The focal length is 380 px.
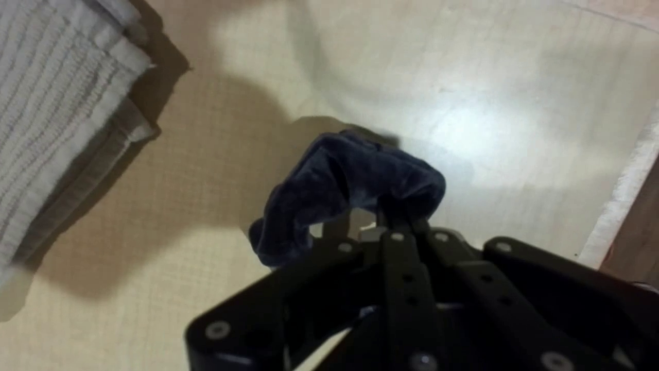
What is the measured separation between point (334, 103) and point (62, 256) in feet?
0.557

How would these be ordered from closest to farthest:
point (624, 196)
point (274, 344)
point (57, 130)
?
point (274, 344) < point (57, 130) < point (624, 196)

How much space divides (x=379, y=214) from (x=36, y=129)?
0.511ft

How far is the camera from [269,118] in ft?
0.627

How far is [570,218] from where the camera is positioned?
0.221m

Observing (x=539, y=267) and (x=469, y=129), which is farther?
(x=469, y=129)

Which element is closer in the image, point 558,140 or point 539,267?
point 539,267

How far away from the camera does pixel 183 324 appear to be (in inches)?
8.88

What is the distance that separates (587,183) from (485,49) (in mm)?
100

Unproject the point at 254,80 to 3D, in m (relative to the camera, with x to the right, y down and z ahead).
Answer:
(-0.038, -0.052, 0.185)

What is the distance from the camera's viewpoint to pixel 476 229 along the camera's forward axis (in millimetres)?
219

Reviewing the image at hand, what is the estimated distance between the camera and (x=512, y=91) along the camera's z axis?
19.5cm

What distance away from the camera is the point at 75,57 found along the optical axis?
159 millimetres

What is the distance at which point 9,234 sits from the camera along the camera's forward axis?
18.6 cm

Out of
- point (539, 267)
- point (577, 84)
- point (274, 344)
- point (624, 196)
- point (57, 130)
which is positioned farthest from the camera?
point (624, 196)

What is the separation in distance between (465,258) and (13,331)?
0.256 meters

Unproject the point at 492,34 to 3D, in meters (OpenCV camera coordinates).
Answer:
(0.079, -0.075, 0.186)

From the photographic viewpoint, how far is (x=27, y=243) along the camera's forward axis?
0.197 metres

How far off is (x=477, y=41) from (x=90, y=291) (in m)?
0.248

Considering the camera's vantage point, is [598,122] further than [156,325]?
No

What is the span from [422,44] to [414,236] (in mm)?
102

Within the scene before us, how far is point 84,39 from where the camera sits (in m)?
0.156

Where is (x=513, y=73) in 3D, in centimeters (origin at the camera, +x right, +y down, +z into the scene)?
(9.3, -5.8, 19.3)
